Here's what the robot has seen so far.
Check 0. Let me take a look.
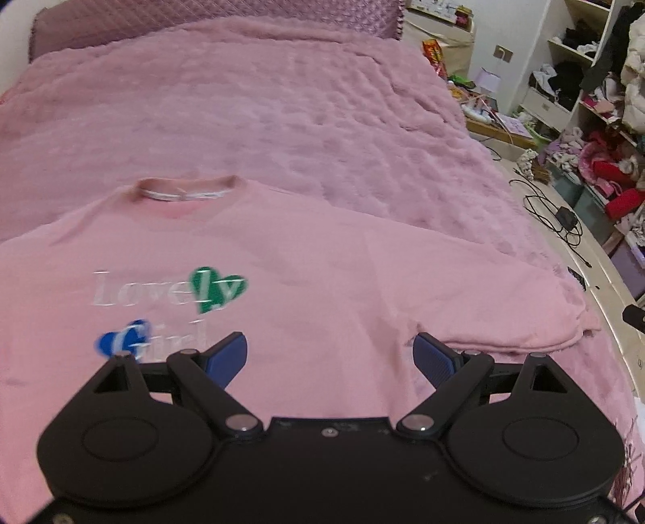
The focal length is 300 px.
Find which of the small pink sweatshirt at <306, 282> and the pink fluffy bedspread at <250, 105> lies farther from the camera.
the pink fluffy bedspread
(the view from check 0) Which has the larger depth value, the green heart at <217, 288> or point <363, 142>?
point <363, 142>
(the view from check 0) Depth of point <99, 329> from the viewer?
approx. 25.3cm
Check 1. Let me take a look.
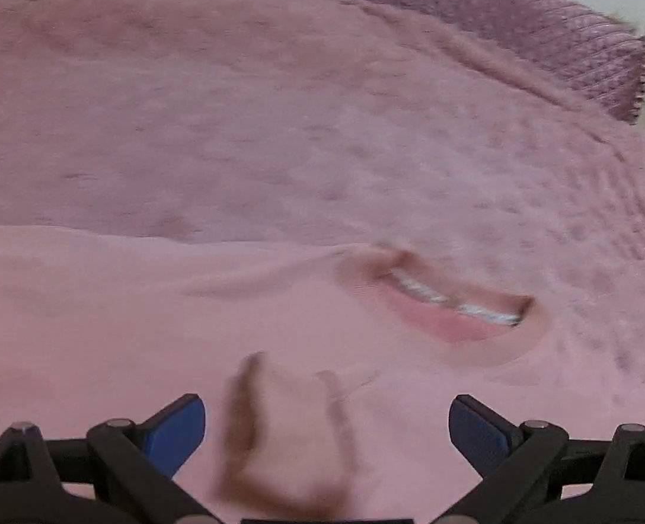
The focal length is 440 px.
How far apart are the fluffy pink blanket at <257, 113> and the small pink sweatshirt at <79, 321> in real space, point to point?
approx. 48.0cm
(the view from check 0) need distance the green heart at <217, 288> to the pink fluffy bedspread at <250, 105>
approx. 56.5cm
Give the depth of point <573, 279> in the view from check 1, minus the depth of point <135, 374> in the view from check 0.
46.1cm
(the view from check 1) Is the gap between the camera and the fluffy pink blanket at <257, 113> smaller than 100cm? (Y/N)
Y
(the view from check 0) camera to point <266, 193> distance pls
approx. 42.7cm
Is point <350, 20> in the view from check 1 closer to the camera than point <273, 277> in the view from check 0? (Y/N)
N
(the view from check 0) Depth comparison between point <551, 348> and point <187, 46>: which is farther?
point <187, 46>
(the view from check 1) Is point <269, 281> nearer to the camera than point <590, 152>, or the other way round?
point <269, 281>
